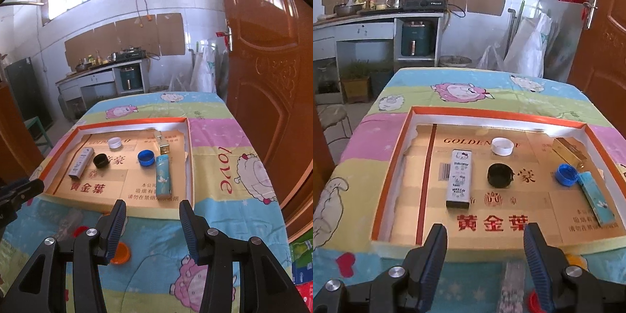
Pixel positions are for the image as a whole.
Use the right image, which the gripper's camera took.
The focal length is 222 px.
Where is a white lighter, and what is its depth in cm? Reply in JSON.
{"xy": [458, 177], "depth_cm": 24.6}
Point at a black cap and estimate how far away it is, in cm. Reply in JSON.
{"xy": [499, 174], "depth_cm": 26.0}
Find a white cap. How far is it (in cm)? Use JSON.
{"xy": [503, 146], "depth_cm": 30.1}
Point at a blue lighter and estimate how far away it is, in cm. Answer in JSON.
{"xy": [596, 197], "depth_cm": 25.9}
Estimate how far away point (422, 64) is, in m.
1.542
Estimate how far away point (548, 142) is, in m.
0.351
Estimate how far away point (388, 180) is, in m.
0.214
